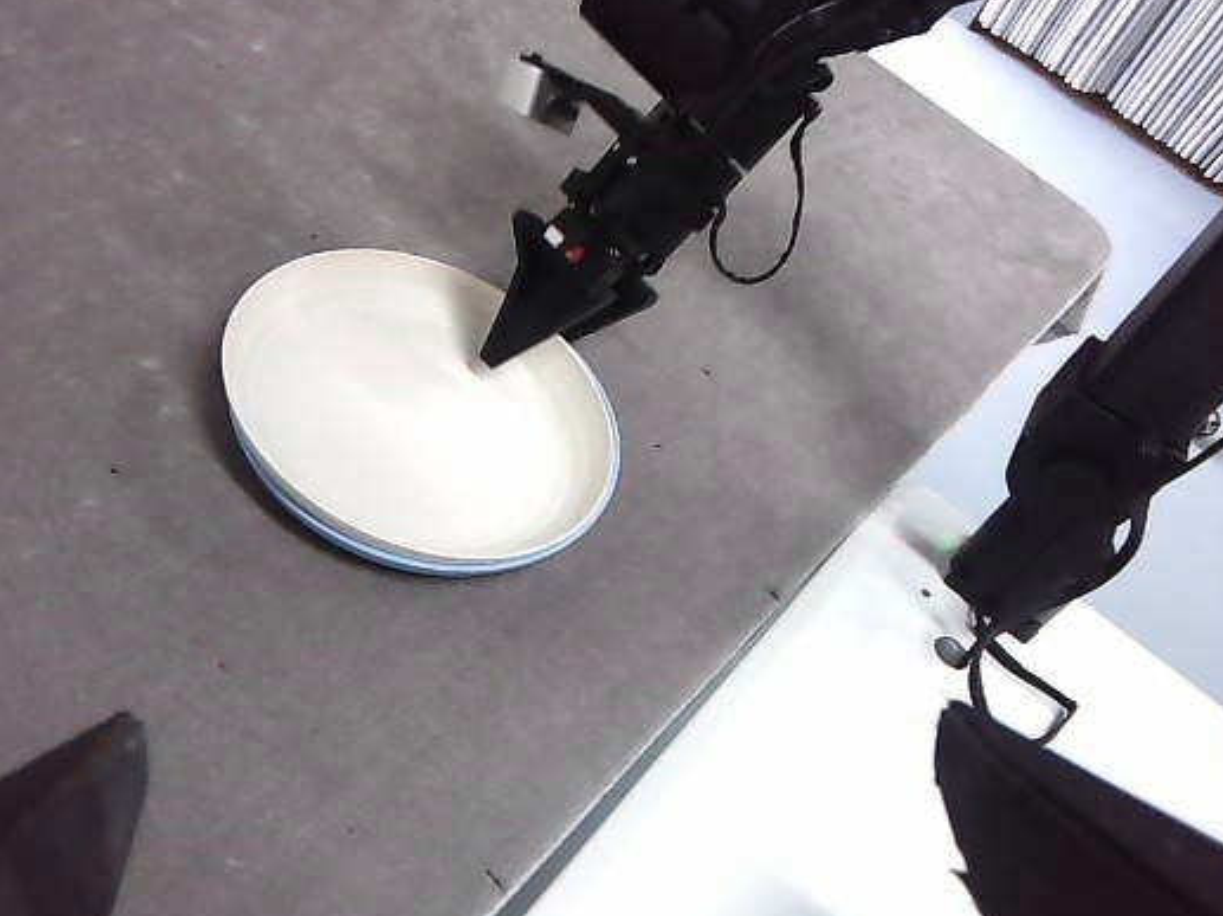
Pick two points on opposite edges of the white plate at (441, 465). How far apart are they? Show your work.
Real span ≈ 20.5 cm
Opposite edges: (252, 289), (574, 542)
Span in the image = √((574 − 252)² + (542 − 289)²) = 410 px
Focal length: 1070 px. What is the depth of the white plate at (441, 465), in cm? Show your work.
Distance = focal length × real span ÷ span in the image = 1070 × 20.5 ÷ 410 = 53.5 cm
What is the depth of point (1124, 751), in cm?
56.3
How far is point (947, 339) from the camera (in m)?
0.771
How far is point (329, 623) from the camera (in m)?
0.473
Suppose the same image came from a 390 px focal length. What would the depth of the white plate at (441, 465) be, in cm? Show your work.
Distance = focal length × real span ÷ span in the image = 390 × 20.5 ÷ 410 = 19.5 cm
